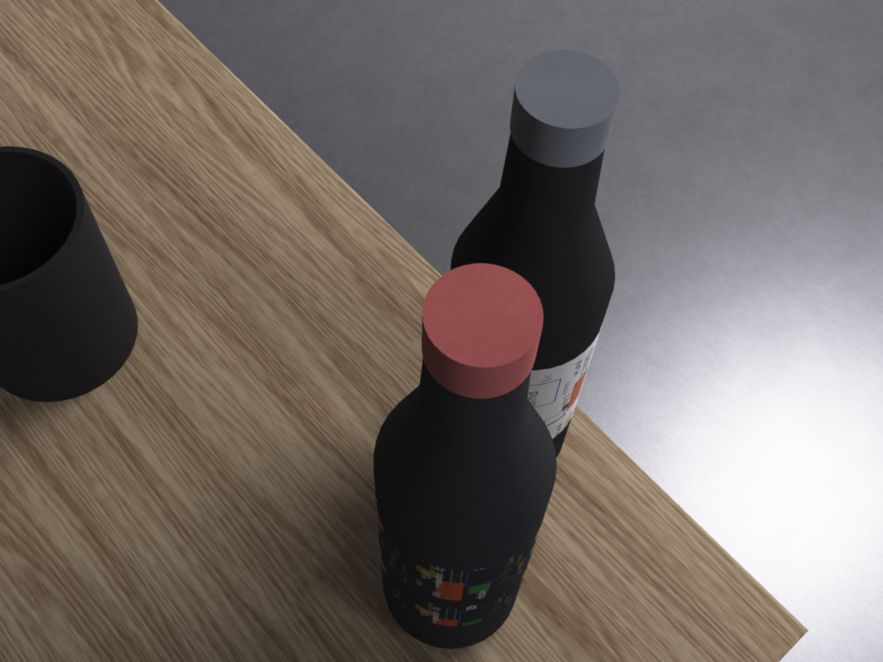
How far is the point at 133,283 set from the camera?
0.524 m

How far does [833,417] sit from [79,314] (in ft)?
3.561

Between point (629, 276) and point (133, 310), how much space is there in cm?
98.6

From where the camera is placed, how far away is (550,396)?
1.306 feet

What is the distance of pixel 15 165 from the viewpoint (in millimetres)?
449

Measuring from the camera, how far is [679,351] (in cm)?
134.1

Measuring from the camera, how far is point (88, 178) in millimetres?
556

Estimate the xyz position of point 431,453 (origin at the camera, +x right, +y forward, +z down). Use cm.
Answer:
(-0.3, 29.4, 3.6)

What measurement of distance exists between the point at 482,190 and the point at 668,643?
3.546 feet

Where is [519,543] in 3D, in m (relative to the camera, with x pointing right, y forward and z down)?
(0.025, 0.331, 0.069)

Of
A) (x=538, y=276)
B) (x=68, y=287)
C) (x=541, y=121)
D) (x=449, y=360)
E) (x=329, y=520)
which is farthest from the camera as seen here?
(x=329, y=520)

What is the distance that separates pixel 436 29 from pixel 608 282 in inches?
53.12

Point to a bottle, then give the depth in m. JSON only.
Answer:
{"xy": [465, 462], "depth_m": 0.291}

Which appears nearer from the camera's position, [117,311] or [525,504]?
[525,504]

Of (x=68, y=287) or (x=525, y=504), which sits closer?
(x=525, y=504)

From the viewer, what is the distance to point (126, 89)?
0.589 meters

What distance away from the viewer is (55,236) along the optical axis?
1.626 ft

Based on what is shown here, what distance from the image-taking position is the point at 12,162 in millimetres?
447
